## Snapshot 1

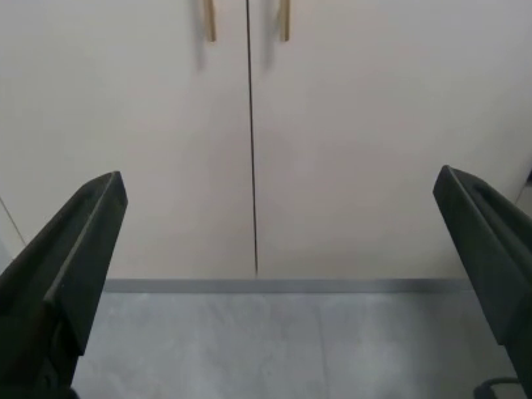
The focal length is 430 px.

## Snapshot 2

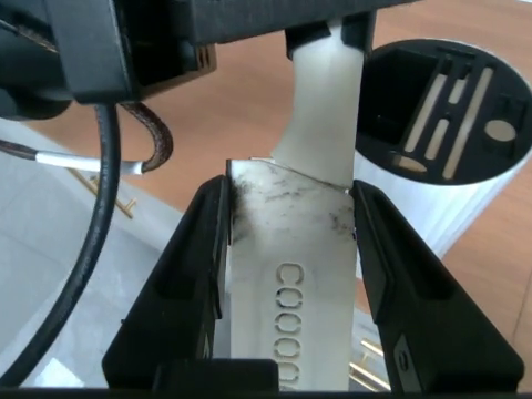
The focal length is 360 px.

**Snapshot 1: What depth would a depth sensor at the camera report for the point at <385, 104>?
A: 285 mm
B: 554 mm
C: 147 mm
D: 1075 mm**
B

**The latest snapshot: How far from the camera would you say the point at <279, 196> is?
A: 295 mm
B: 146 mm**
B

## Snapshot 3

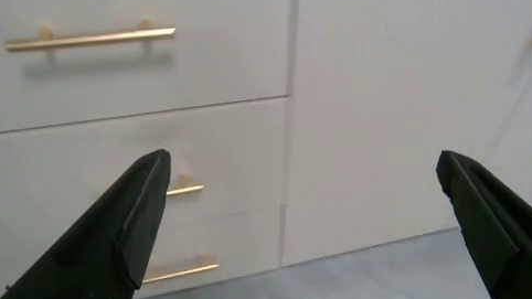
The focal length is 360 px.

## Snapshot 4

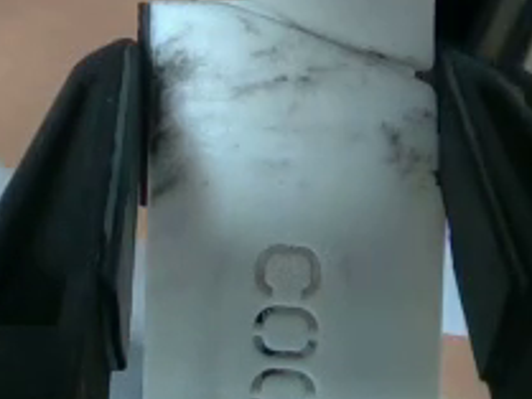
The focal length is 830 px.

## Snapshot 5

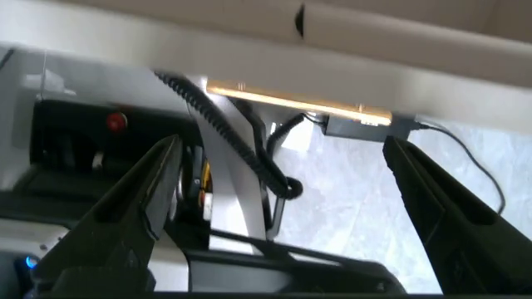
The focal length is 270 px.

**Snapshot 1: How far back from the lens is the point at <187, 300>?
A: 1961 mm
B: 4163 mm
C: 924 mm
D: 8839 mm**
C

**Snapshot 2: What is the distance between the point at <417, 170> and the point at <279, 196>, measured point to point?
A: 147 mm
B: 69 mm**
A

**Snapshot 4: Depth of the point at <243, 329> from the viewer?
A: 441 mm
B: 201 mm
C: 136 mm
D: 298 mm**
C

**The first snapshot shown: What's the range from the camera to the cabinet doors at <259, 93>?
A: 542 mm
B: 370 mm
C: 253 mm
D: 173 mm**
A

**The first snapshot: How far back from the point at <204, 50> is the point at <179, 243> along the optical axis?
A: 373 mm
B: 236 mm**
B

